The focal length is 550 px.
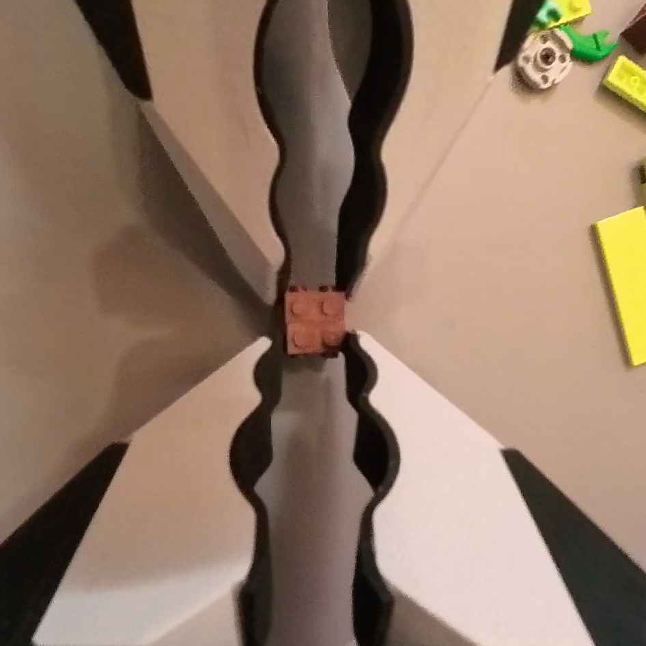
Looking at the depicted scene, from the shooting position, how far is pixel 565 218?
180mm

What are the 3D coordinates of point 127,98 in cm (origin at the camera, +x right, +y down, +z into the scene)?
(-5.4, -6.1, 16.1)

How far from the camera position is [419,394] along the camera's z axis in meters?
0.107

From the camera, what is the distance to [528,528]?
0.250ft

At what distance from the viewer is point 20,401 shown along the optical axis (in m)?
0.156

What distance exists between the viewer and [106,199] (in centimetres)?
16.0

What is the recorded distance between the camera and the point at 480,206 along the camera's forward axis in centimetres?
17.6

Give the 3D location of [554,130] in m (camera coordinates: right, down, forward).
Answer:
(0.072, -0.057, 0.179)

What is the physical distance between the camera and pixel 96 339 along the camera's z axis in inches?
6.28

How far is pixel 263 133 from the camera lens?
0.356 feet

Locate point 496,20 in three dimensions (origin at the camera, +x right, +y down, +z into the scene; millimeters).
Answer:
(31, -53, 106)

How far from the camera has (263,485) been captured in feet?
0.545
